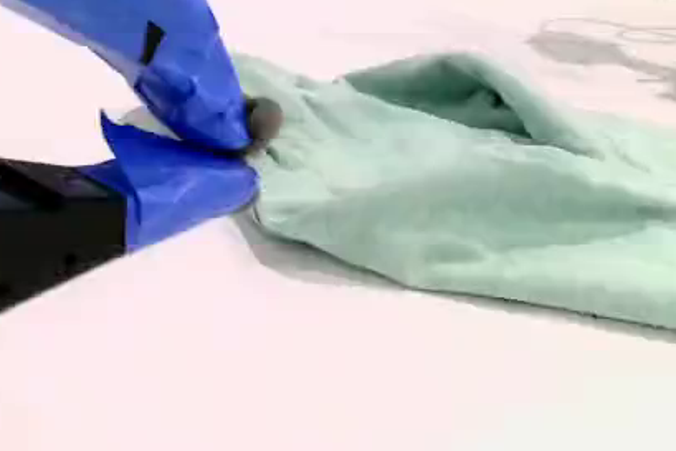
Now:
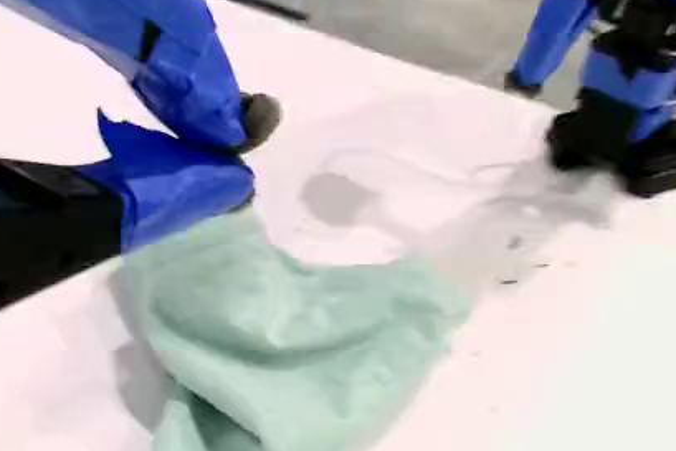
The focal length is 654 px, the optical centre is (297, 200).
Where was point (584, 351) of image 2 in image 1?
out of view
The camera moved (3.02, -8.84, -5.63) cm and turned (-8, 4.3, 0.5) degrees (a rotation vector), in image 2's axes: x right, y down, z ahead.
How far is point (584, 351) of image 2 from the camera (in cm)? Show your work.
Match in image 1: out of view, so can't triangulate
Depth ≈ 21.5 cm
